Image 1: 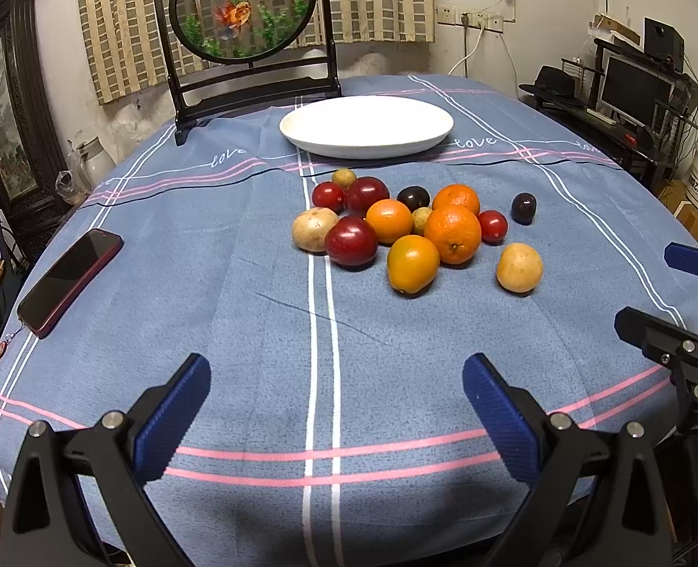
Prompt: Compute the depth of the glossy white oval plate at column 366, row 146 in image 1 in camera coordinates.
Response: 326 mm

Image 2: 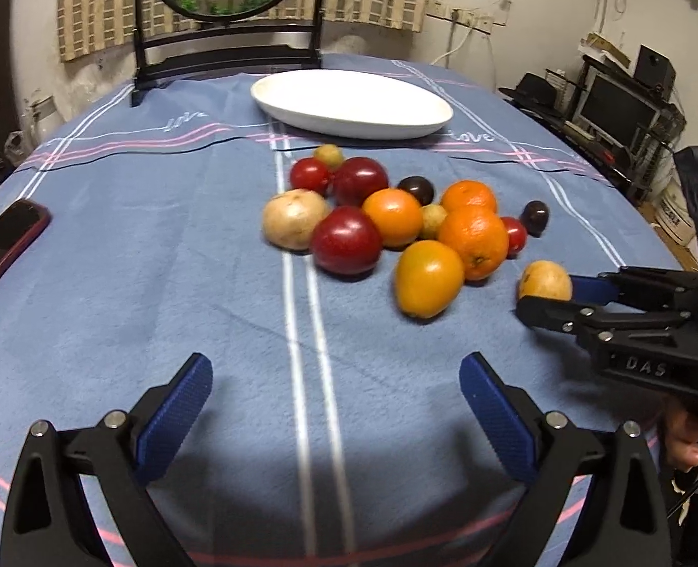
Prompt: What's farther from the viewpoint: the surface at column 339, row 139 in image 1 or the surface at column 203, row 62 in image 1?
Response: the surface at column 203, row 62 in image 1

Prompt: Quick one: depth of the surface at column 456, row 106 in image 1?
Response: 507 mm

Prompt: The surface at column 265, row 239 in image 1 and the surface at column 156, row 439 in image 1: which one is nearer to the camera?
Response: the surface at column 156, row 439 in image 1

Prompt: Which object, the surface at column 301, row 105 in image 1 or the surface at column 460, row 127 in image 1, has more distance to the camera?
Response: the surface at column 301, row 105 in image 1

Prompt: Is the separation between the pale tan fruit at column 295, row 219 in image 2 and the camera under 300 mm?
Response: yep

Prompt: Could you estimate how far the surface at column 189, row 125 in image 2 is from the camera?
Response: 287 mm

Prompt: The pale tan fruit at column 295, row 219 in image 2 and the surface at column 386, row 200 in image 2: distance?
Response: 57 mm

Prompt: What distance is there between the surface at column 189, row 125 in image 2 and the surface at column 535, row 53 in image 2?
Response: 1658 mm

